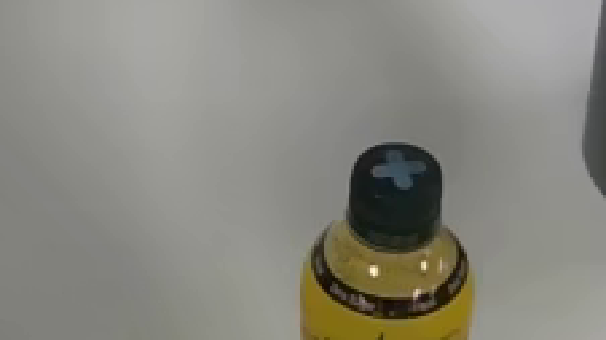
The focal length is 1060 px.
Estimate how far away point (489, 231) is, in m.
0.606
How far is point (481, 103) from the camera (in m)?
0.681
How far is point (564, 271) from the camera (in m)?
0.584
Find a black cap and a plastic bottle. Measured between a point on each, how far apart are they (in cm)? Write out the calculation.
Black cap: pixel (387, 194), depth ~ 33.7 cm
Plastic bottle: pixel (387, 306), depth ~ 35.7 cm
Offset in the image plane ~ 3.7 cm
Depth offset = 35.7 - 33.7 = 2.0 cm
Straight-line distance = sqrt(offset in the image plane**2 + depth offset**2) = sqrt(3.7**2 + 2.0**2) = 4.2 cm
